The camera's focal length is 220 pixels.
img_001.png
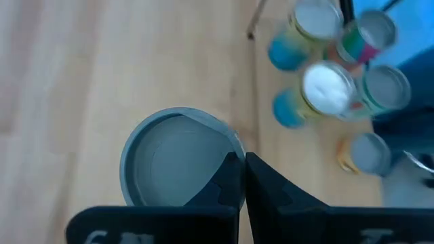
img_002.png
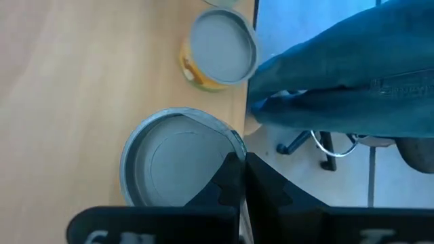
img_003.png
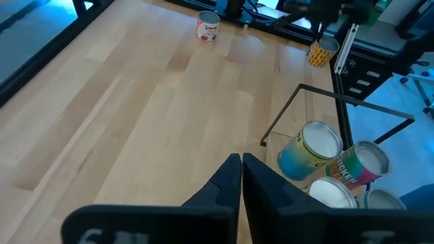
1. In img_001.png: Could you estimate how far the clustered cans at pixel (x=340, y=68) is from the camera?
I'd say 0.270 m.
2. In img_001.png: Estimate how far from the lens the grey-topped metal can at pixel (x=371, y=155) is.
Around 0.328 m.
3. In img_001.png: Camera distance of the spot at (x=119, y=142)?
I'd say 0.347 m.
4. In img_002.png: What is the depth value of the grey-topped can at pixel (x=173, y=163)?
That's 0.123 m.
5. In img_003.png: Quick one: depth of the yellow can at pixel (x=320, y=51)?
That's 0.653 m.
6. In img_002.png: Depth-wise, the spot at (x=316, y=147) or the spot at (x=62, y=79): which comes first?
The nearer one is the spot at (x=62, y=79).
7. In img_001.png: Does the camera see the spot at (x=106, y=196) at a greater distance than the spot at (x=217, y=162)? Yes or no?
Yes.
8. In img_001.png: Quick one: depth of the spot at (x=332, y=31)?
Roughly 0.283 m.
